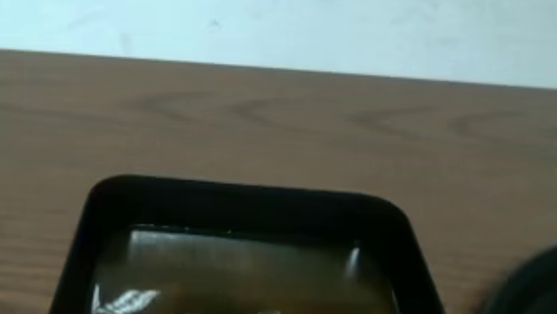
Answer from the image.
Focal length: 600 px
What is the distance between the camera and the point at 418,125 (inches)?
21.8 in
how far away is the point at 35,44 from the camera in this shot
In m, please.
0.572 m
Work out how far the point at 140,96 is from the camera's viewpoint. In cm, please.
53.1 cm
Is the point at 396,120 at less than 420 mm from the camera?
no
